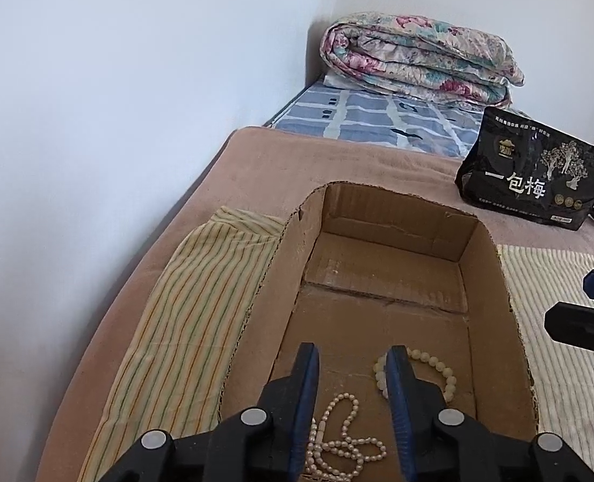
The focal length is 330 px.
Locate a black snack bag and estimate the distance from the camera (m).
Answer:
[531, 174], 0.394 m

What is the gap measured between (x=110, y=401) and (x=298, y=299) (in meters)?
0.179

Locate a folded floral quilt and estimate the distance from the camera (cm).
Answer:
(418,56), 96.8 cm

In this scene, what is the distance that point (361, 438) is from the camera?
0.593 feet

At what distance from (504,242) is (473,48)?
89.6 cm

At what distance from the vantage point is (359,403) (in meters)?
0.201

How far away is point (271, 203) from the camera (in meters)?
0.410

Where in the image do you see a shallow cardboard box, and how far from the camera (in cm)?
(487, 275), 24.9 cm

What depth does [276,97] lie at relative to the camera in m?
0.802

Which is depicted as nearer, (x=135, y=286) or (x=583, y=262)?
(x=135, y=286)

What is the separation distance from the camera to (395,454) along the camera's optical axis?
0.171 meters

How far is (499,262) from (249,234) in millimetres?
245

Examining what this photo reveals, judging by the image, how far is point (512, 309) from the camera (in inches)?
7.75

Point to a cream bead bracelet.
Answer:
(442,369)

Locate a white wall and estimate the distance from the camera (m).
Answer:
[107, 93], 0.246 m

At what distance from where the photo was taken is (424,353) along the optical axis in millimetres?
230

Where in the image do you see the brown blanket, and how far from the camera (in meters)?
(262, 168), 0.487 meters

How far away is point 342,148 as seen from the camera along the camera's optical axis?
1.824 ft

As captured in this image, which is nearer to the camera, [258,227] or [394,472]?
[394,472]

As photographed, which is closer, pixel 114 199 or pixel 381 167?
pixel 114 199

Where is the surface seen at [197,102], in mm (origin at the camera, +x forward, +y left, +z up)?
(421, 143, 193)

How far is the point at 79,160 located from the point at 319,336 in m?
0.252

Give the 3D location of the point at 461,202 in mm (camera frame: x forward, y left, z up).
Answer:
(445, -240, 62)
